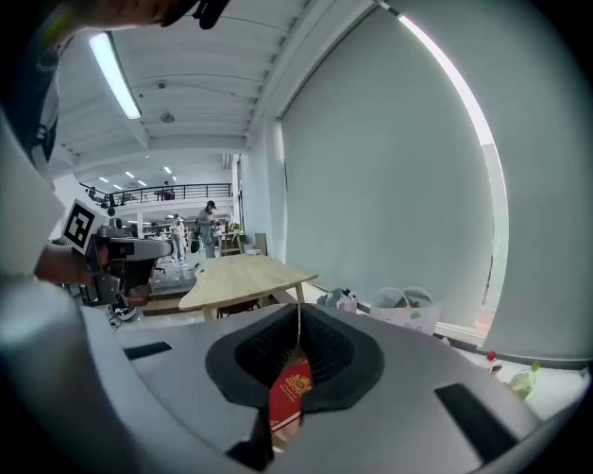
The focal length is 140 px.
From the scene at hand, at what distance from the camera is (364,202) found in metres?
0.79

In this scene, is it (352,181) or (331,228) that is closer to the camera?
(352,181)

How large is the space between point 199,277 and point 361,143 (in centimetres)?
147.2

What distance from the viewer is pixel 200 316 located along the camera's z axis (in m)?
1.55

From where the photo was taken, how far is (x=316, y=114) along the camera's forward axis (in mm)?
988

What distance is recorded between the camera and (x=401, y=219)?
60.6cm

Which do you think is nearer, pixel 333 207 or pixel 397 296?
pixel 397 296

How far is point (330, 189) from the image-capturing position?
101.4cm

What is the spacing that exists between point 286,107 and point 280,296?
237.7 cm

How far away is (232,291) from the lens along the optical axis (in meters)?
0.75

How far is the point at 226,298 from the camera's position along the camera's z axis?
661 mm

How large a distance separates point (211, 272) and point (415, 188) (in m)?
1.50

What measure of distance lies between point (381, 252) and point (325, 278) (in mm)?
590

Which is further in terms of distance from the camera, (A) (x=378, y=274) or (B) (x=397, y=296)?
(A) (x=378, y=274)

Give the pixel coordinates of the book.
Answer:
(289, 395)

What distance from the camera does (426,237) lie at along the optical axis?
51.1 centimetres

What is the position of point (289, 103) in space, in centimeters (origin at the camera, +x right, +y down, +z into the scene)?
(-8.5, -159.2, 131.3)

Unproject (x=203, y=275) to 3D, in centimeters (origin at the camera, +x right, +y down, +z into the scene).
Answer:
(-76.4, 31.8, 103.4)
